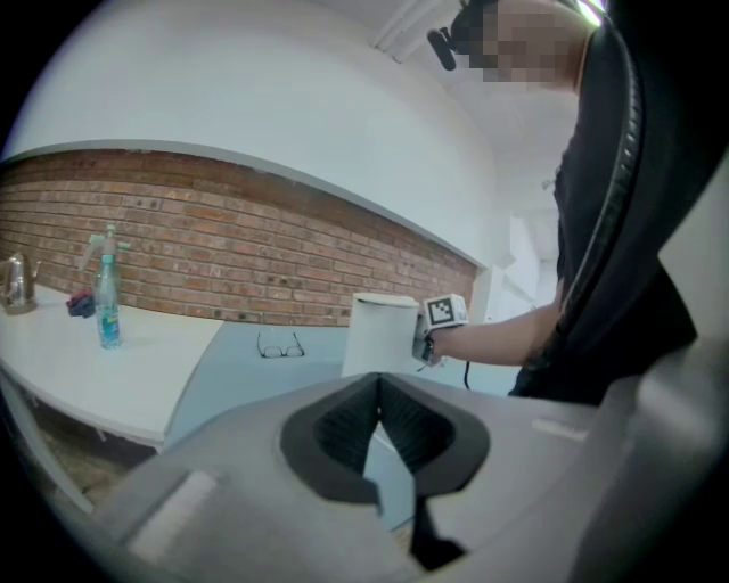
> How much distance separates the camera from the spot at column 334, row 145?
Approximately 63.8 centimetres
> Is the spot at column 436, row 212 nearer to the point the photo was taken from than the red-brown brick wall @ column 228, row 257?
No
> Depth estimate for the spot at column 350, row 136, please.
Approximately 66.8 centimetres
